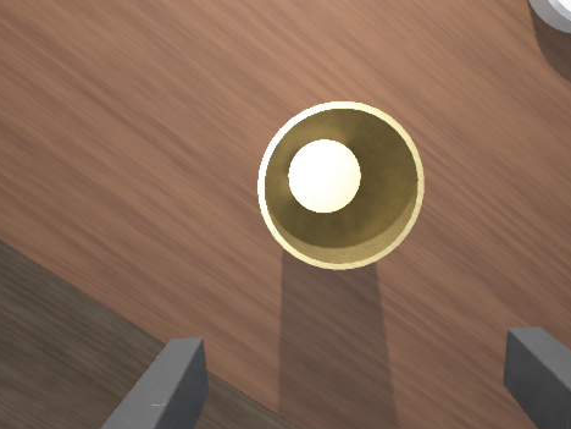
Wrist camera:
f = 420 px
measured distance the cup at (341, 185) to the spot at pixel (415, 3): 13.2 cm
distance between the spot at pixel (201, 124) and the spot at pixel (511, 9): 22.8 cm
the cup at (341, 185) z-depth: 30.8 cm
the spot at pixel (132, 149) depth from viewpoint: 30.9 cm
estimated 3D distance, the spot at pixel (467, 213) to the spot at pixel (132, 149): 25.1 cm
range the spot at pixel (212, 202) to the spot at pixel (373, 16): 17.0 cm
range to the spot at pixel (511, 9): 29.4 cm
